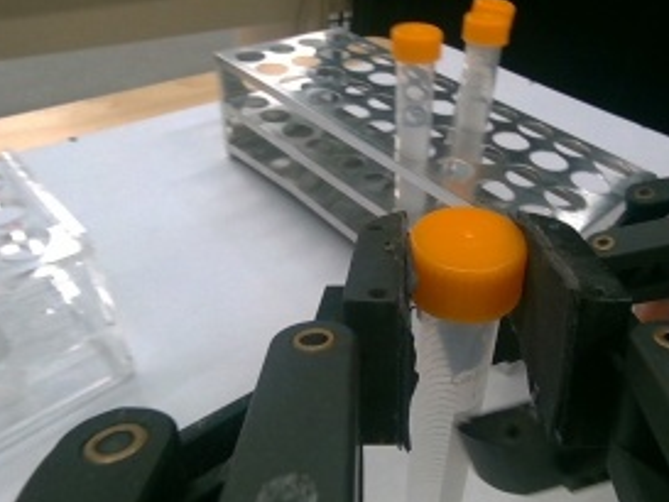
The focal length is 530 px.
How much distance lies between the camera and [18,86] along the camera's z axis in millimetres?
1440

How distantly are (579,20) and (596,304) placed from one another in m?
1.13

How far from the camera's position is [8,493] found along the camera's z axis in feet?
0.66

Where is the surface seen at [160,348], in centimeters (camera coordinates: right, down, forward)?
(-7.7, 4.4, 25.1)

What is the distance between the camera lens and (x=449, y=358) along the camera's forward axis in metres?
0.10

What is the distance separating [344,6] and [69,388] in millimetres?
1763

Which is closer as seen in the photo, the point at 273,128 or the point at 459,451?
the point at 459,451

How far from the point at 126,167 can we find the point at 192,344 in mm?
165

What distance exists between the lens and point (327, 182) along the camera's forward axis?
1.024ft

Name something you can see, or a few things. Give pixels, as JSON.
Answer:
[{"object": "orange screw cap", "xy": [469, 263]}]

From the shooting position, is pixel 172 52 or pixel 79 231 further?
pixel 172 52

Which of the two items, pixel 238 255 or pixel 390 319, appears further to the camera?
pixel 238 255

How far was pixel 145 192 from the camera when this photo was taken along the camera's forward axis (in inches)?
13.67

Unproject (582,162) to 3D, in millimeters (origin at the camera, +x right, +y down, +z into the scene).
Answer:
(121, -43, 247)

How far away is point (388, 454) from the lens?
211mm

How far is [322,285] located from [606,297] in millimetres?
221

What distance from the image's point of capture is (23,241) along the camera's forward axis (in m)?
0.20

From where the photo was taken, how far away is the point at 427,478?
122 mm
